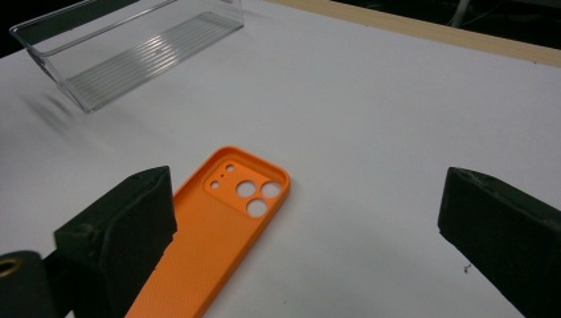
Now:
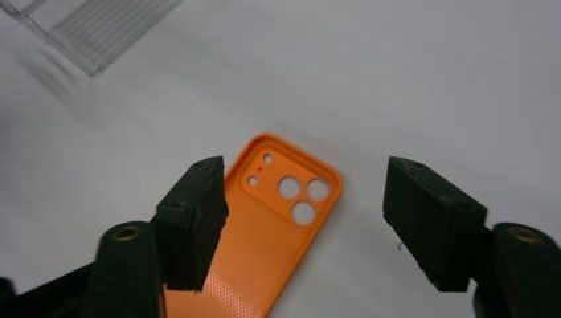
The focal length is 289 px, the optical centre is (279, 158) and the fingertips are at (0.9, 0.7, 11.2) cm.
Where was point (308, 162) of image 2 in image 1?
[264, 167]
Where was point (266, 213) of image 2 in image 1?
[224, 209]
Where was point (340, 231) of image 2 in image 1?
[289, 221]
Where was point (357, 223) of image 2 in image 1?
[304, 215]
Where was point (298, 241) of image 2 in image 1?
[250, 230]
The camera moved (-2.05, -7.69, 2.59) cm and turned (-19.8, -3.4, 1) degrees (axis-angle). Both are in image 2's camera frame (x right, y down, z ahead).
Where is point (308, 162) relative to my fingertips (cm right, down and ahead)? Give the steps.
In image 1: (264, 167)
Lens distortion: small
With the camera's turn undone = (264, 167) rotated by (19.8, 3.4, -1) degrees = (280, 64)
Shift in y = 64 − 162 = -98 px
Pixels from centre = 64 − 158 = -94 px
Depth = (focal length × move down − pixels from centre × move ahead) / shift = (289 × (-7.69) − (-94) × 2.59) / (-98) = (-2222.41 − (-243.46)) / (-98) = -1978.95 / (-98) = 20.2 cm
Right of the camera = (x − centre x) × depth / focal length = (308 − 279) × 20.2 / 289 = 2.0 cm
Down from the camera = (y − centre y) × depth / focal length = (162 − 158) × 20.2 / 289 = 0.3 cm
From the fingertips = (right, down, depth) − fingertips = (2.0, 0.3, 20.2) − (0.9, 0.7, 11.2) = (1.1, -0.4, 9.0) cm
Would closing now pinch that exact spot? no
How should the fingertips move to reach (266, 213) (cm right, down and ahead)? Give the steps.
In image 1: (224, 209)
Lens distortion: small
With the camera's turn undone = (224, 209) rotated by (19.8, 3.4, -1) degrees = (242, 109)
Shift in y = 109 − 213 = -104 px
Pixels from centre = 109 − 158 = -49 px
Depth = (focal length × move down − pixels from centre × move ahead) / shift = (289 × (-7.69) − (-49) × 2.59) / (-104) = (-2222.41 − (-126.91)) / (-104) = -2095.5 / (-104) = 20.1 cm
Right of the camera = (x − centre x) × depth / focal length = (266 − 279) × 20.1 / 289 = -0.9 cm
Down from the camera = (y − centre y) × depth / focal length = (213 − 158) × 20.1 / 289 = 3.8 cm
From the fingertips = (right, down, depth) − fingertips = (-0.9, 3.8, 20.1) − (0.9, 0.7, 11.2) = (-1.8, 3.1, 8.9) cm
Would closing now pinch that exact spot? no
